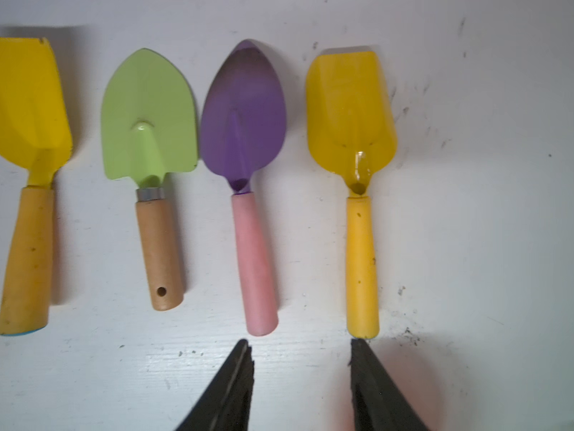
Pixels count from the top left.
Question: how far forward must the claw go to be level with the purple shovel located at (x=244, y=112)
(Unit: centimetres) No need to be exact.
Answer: Roughly 12 centimetres.

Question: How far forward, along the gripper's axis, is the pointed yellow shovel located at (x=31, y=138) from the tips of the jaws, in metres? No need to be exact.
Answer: Looks like 0.13 metres.

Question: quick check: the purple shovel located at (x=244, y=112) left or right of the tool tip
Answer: My answer: left.

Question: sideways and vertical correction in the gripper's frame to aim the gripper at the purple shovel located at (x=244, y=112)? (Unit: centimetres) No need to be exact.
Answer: It's 4 centimetres left and 7 centimetres up in the gripper's frame.

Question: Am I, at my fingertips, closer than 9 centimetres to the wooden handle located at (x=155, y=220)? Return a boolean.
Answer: false

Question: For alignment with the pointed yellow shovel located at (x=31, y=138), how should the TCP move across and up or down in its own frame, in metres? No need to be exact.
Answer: Shift 0.21 metres left and 0.05 metres up.

